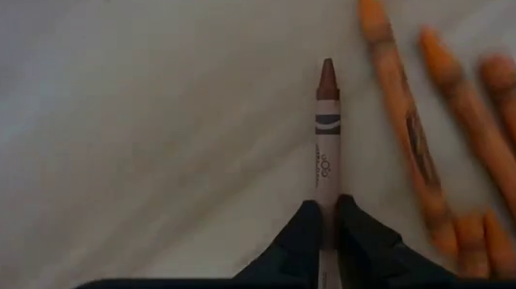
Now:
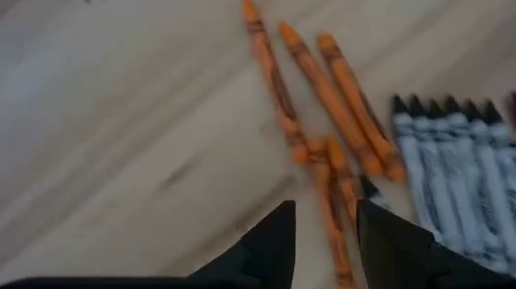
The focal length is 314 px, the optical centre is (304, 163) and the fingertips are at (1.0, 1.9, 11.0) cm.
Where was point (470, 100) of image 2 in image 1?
out of view
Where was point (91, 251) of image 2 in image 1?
out of view
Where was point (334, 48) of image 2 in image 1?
[513, 80]
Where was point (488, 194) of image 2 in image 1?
out of view
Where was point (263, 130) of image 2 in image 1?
[385, 202]
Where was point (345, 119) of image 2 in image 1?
out of view
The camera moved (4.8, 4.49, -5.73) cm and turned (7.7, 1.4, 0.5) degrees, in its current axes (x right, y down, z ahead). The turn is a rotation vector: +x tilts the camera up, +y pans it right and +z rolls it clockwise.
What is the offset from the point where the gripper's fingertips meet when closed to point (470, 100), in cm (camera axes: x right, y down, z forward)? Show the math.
Match in image 1: out of view, so can't triangulate
Depth by eye: about 15.9 cm
Right of the camera = (x - centre x) * depth / focal length = (470 - 304) * 15.9 / 314 = 8.4 cm
Down from the camera = (y - centre y) * depth / focal length = (100 - 163) * 15.9 / 314 = -3.2 cm
From the fingertips = (right, down, depth) - fingertips = (8.4, -3.2, 15.9) - (1.0, 1.9, 11.0) = (7.4, -5.1, 4.9) cm
If I closed now, would that point be between the fingertips? no
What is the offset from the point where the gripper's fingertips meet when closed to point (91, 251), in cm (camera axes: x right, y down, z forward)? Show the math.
Match in image 1: out of view, so can't triangulate
Depth by eye: about 16.8 cm
Right of the camera: about -11.6 cm
Down from the camera: about 4.8 cm
From the fingertips = (right, down, depth) - fingertips = (-11.6, 4.8, 16.8) - (1.0, 1.9, 11.0) = (-12.6, 2.9, 5.8) cm
If I closed now, would that point be between the fingertips? no
